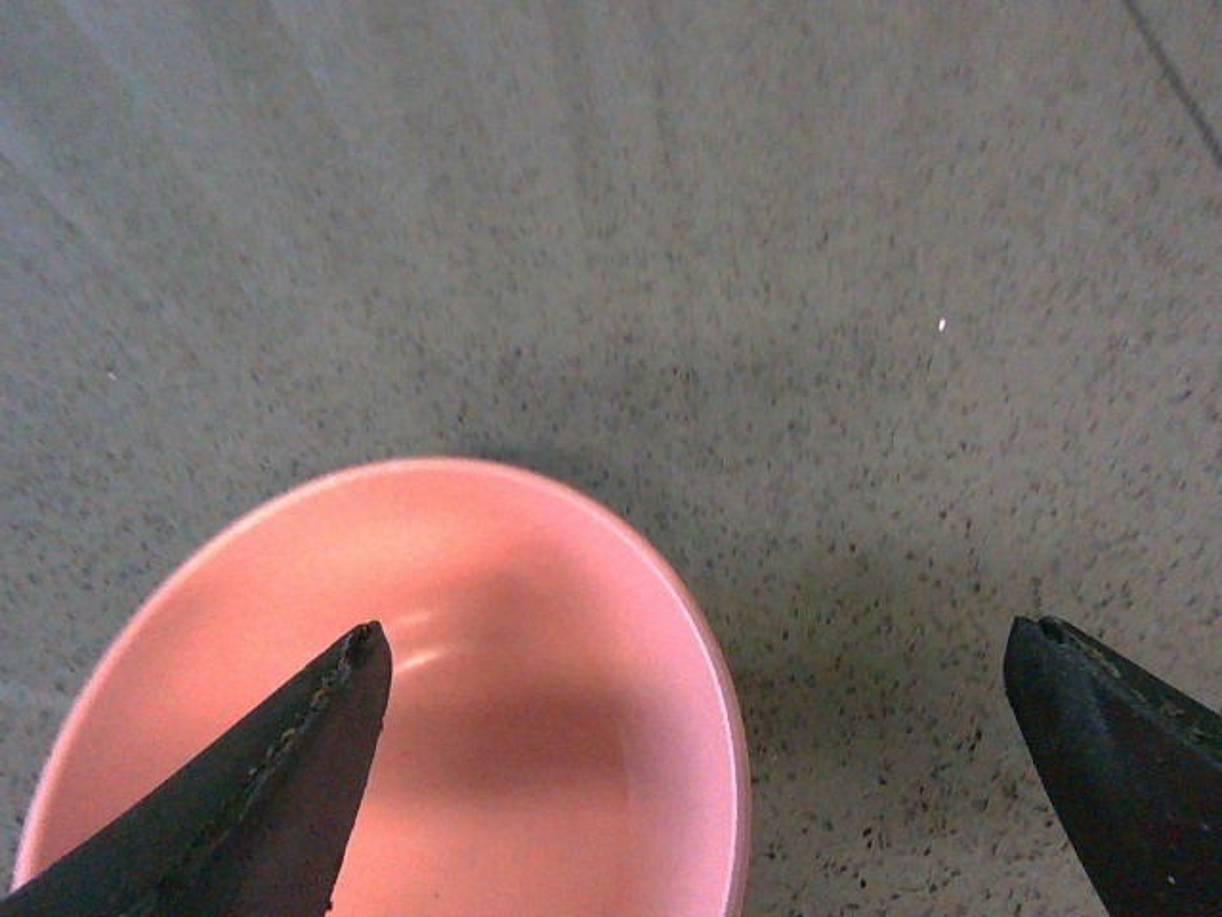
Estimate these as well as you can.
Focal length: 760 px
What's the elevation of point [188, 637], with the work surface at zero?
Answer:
0.05 m
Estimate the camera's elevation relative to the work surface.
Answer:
0.19 m
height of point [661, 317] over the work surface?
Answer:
0.00 m
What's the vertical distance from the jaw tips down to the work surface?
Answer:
0.09 m
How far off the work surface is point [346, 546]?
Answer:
0.04 m
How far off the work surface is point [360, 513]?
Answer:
0.04 m
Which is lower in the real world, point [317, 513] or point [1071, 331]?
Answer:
Point [1071, 331]
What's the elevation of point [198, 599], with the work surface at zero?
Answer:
0.05 m
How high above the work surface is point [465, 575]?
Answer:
0.02 m
